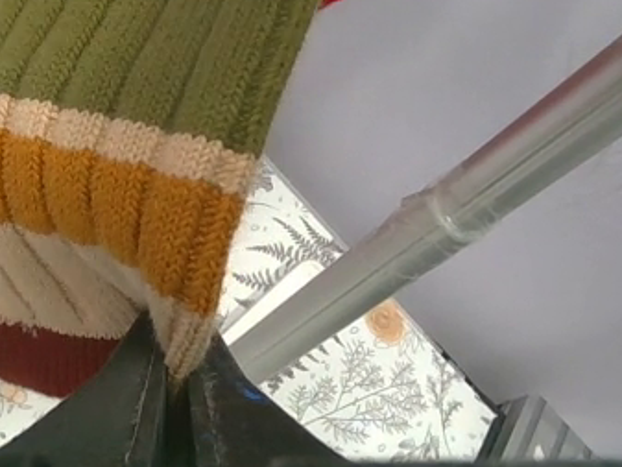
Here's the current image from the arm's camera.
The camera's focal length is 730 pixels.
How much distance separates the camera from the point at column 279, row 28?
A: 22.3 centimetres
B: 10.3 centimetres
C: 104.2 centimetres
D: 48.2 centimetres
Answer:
B
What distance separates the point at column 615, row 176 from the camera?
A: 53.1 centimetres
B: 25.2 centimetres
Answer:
A
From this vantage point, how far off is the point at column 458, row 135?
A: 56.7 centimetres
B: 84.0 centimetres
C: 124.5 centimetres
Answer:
A
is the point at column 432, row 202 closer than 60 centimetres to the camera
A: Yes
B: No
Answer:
A
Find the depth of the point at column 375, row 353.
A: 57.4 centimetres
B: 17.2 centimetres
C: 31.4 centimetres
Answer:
A
